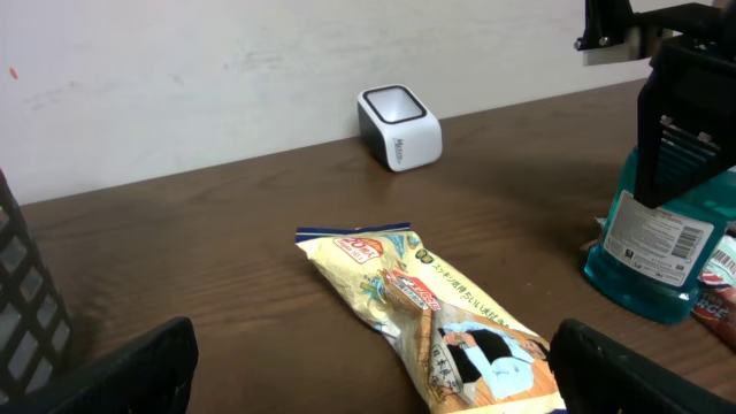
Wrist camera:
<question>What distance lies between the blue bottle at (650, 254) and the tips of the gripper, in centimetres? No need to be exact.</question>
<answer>26 centimetres</answer>
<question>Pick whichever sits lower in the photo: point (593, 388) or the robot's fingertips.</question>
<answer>point (593, 388)</answer>
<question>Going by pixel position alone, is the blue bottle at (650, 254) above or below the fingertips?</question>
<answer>above</answer>
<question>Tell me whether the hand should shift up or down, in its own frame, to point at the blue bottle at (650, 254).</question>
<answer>down</answer>
